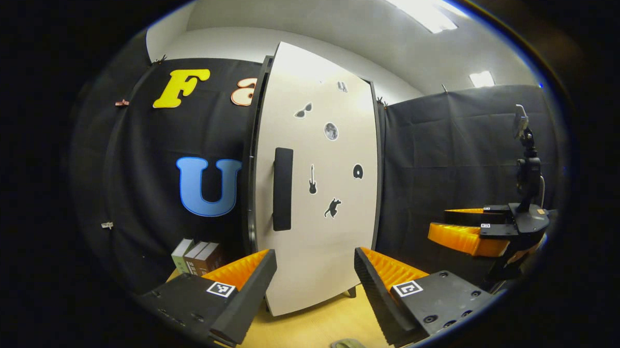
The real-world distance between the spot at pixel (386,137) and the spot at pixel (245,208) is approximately 129 centimetres.
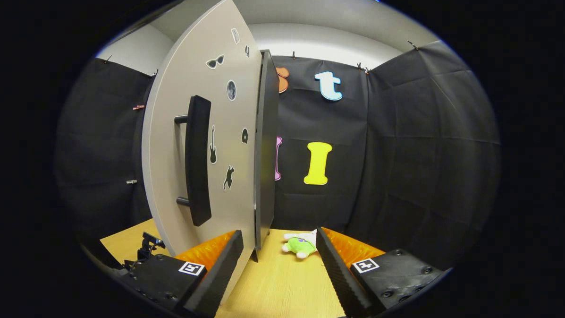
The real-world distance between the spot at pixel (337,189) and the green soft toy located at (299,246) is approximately 48 centimetres.
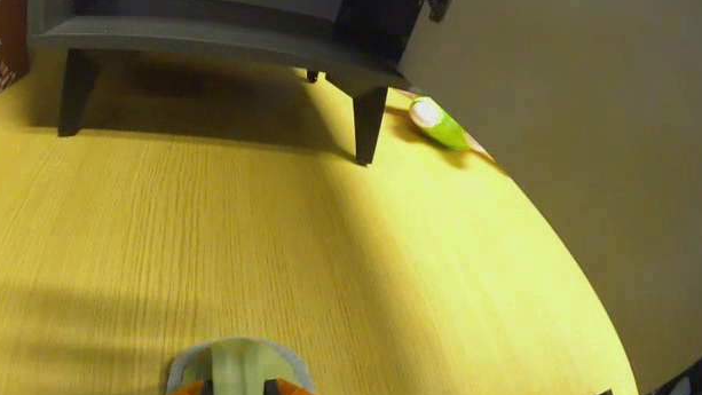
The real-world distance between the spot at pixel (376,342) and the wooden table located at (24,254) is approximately 26 centimetres.
